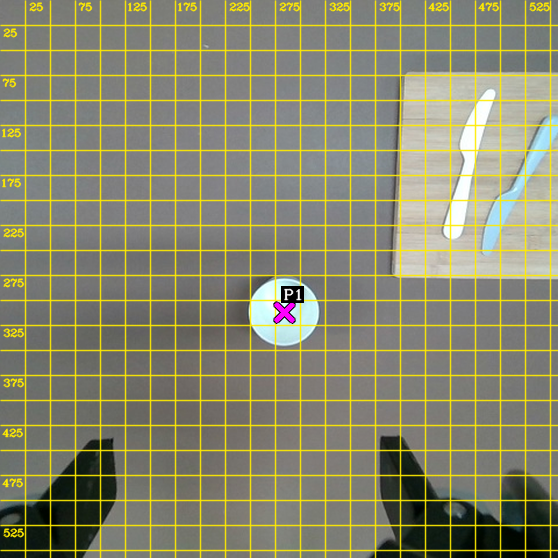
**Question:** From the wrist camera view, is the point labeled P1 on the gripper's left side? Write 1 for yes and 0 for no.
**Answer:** 0

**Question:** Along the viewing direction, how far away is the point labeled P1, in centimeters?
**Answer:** 56.2

